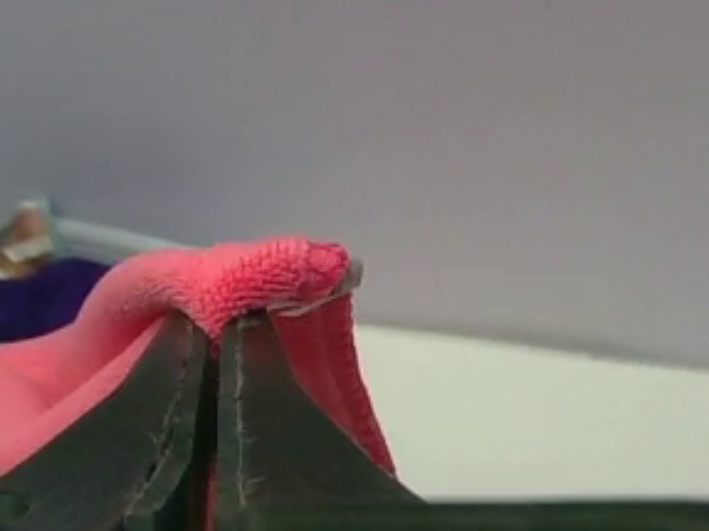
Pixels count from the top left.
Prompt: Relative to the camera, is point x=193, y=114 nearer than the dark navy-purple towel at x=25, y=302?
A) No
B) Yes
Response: B

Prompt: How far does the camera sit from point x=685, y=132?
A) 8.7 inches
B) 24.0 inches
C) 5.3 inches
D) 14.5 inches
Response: B

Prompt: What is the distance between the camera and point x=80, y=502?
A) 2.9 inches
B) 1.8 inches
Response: A

